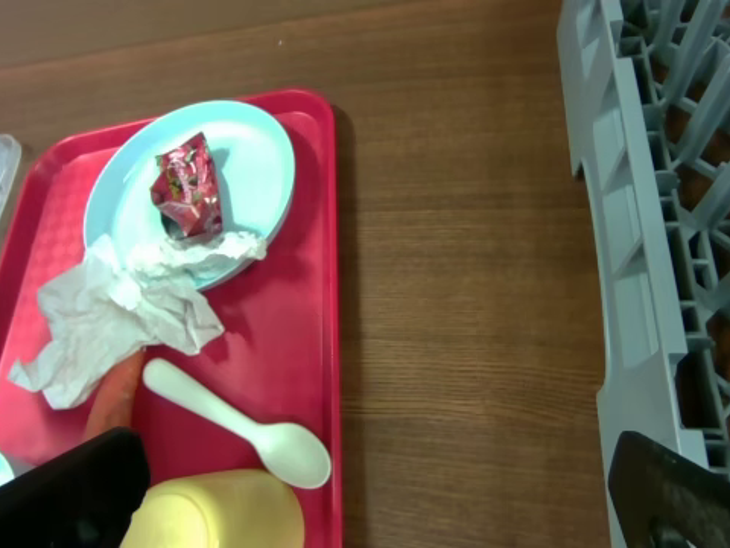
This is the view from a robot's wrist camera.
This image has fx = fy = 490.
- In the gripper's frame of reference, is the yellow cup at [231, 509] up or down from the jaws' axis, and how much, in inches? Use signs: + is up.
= -5
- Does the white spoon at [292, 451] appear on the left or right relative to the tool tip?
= left
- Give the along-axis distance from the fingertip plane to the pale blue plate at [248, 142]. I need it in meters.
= 0.35
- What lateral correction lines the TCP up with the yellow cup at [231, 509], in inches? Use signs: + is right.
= -3
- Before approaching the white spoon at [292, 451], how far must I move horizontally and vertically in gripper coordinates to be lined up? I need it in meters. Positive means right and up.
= [-0.05, -0.15]
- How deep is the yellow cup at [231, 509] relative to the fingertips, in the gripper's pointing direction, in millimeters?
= 93
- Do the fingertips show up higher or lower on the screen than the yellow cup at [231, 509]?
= higher
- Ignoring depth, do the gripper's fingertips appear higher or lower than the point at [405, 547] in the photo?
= higher
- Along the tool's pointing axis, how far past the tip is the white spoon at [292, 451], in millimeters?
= 152
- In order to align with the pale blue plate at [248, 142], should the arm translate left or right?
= left
